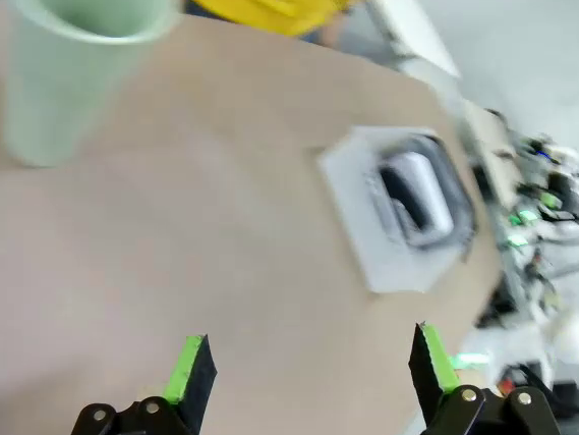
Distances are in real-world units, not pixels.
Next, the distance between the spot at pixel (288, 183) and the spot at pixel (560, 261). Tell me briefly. Estimated: 2.879 m.
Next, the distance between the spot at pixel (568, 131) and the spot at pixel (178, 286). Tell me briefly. Estimated: 3.488 m.
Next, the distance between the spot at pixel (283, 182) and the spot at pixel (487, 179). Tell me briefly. Estimated: 1.874 m.
